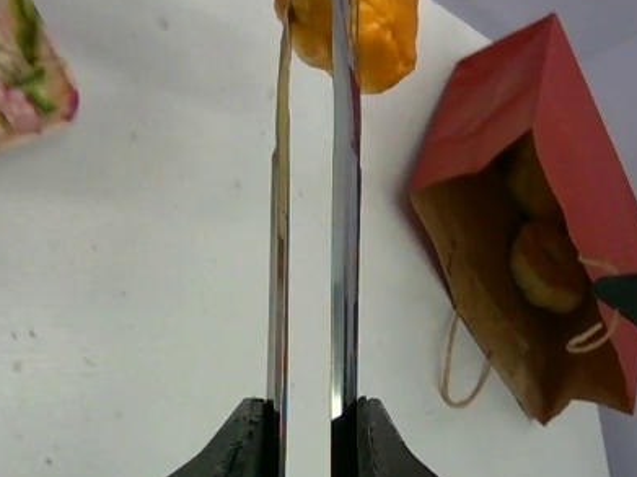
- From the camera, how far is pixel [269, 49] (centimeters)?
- Around 47.4 cm.
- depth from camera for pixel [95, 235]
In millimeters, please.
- The depth is 334 mm.
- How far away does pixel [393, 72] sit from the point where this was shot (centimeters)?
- It's about 23.3 cm away.
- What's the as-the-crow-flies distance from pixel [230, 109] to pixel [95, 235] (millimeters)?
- My estimate is 138 mm.
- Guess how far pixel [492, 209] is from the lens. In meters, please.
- It's about 0.665 m away.
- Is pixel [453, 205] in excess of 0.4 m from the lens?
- yes
